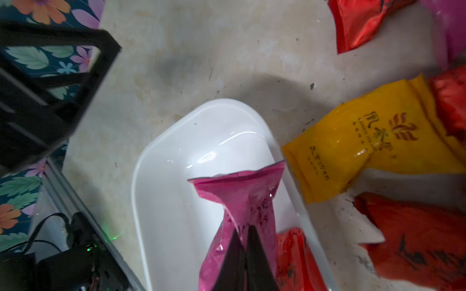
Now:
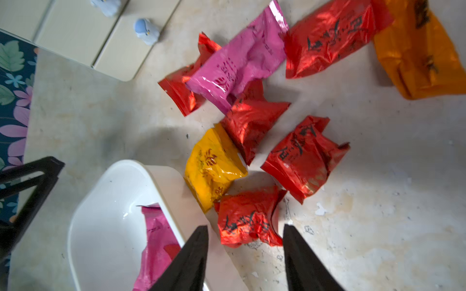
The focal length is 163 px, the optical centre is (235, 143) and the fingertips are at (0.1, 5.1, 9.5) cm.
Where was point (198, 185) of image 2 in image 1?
[342, 163]
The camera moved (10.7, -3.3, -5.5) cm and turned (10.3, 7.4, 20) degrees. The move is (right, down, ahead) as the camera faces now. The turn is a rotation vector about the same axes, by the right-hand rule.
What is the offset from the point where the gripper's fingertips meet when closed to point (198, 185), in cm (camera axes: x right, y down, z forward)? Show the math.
In image 1: (342, 163)
Lens distortion: small
Without the rotation = (342, 163) rotated by (-10.3, -7.4, -20) degrees = (321, 158)
Disparity in x = 321 - 198 = 123 px
Pixels from centre = 321 - 235 = 86 px
Depth = (focal length * move right - pixels from centre * move ahead) / disparity = (163 * 10.7 - 86 * (-5.5)) / 123 = (1744.1 - (-473)) / 123 = 2217.1 / 123 = 18.0 cm
Right of the camera: about -4.1 cm
Down from the camera: about 4.3 cm
Offset = (right, down, depth) - fingertips = (-4.1, 4.3, 18.0) - (0.1, 5.1, 9.5) = (-4.2, -0.8, 8.5) cm
If I closed now, would that point be between the fingertips? no
